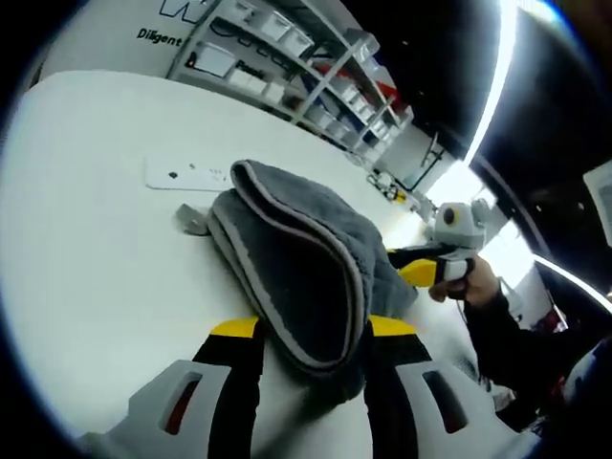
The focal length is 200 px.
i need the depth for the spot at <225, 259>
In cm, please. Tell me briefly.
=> Relative to the camera, the spot at <225, 259> sits at a depth of 15.2 centimetres.
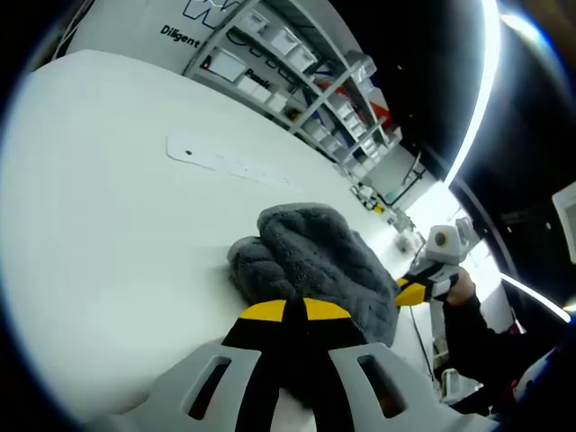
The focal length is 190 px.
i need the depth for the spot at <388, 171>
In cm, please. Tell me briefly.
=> Relative to the camera, the spot at <388, 171> sits at a depth of 548.6 centimetres.
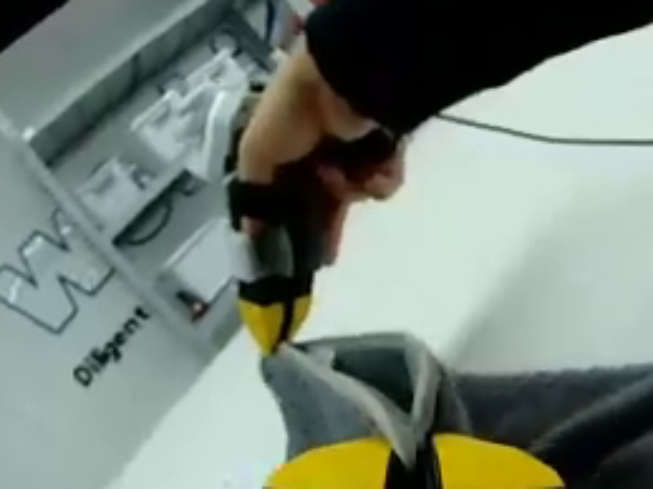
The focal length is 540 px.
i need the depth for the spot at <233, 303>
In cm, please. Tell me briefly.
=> Relative to the camera, the spot at <233, 303> sits at a depth of 233.1 centimetres.
